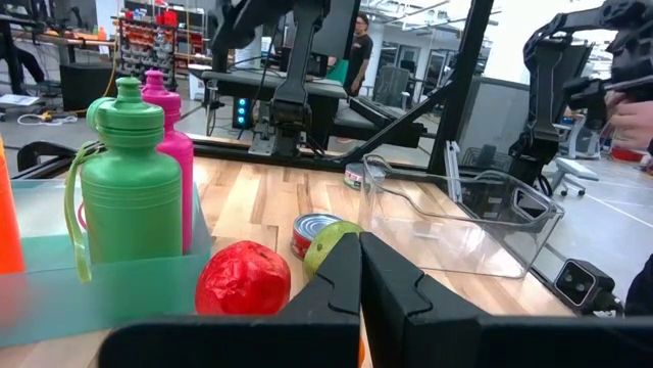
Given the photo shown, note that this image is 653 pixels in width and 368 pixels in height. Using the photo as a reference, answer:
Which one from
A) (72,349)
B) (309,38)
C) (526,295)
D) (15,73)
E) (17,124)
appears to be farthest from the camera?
(15,73)

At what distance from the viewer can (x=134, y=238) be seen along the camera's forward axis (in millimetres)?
259

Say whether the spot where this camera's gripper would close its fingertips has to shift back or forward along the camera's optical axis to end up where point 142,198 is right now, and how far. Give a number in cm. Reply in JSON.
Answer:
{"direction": "forward", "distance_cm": 14.1}

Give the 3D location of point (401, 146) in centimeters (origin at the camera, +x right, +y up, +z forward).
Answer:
(24.4, 13.7, 112.0)

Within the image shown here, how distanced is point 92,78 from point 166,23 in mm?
1569

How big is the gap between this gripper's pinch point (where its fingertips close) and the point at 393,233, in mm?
323

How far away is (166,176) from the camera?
266 millimetres

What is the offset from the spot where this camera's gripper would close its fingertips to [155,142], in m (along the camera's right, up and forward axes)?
(-0.147, 0.054, 0.149)

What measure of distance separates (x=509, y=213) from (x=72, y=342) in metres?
0.61

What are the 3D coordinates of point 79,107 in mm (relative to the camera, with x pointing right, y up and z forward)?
(-2793, 883, 3645)

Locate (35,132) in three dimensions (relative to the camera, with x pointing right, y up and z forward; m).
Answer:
(-2.779, 0.517, 3.085)

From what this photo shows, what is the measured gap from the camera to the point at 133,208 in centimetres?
24.9

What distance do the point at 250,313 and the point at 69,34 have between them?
5307 millimetres

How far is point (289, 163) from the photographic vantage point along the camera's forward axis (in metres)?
0.75

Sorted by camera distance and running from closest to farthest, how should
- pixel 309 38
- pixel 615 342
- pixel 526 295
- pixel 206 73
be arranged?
pixel 615 342 < pixel 526 295 < pixel 309 38 < pixel 206 73

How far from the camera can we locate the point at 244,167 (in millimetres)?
700

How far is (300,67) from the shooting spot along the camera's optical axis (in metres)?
0.72

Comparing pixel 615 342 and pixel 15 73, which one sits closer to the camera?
pixel 615 342

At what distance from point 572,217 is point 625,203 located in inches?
48.09

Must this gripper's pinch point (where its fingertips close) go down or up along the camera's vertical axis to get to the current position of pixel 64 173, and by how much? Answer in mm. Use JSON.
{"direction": "up", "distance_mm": 42}

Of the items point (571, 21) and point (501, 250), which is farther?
point (571, 21)

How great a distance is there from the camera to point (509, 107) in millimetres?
1898

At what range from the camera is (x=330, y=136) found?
1.14m

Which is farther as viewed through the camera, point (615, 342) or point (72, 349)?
point (72, 349)

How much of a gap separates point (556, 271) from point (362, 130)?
29.48 inches

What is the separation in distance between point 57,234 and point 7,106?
14.347ft

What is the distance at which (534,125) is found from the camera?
78.3cm
